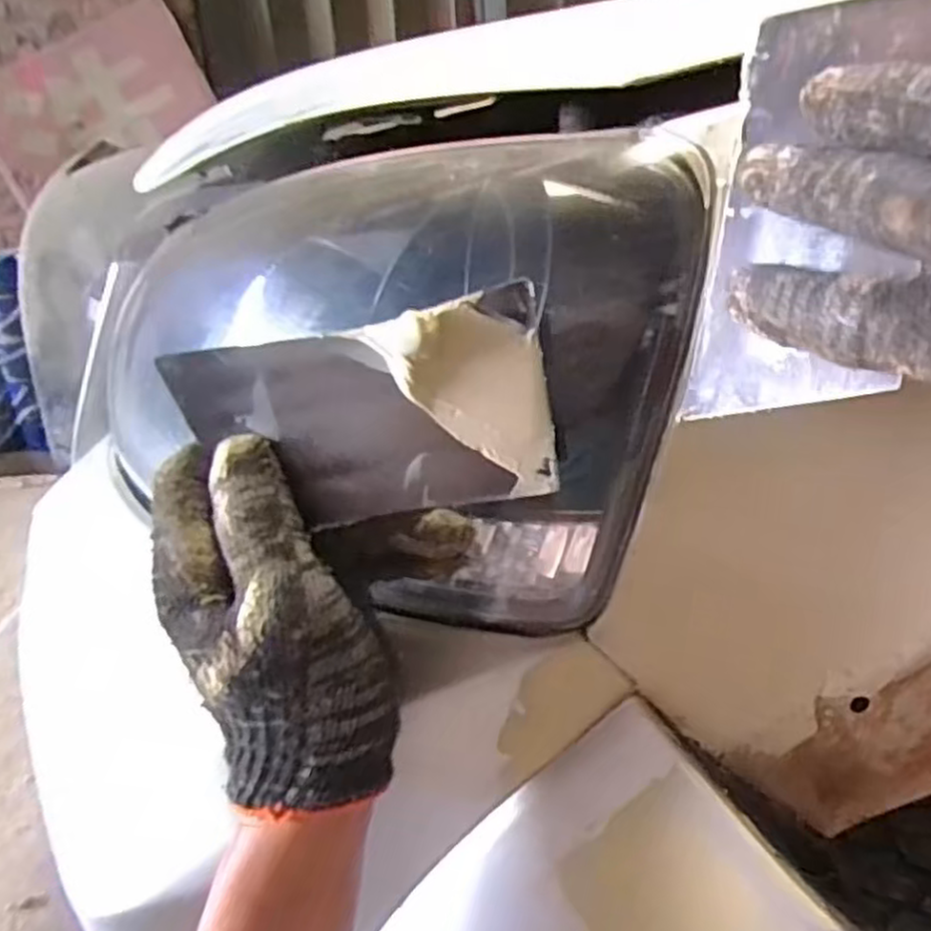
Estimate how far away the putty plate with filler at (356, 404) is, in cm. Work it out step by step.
Edge pixels: (168, 392), (540, 313)
Physical size ≈ 13.0 cm
Apparent size = √((540 − 168)² + (392 − 313)²) = 380 px
Focal length ≈ 750 px
Distance from the camera = focal length × physical size ÷ apparent size = 750 × 13.0 ÷ 380 = 25.7 cm
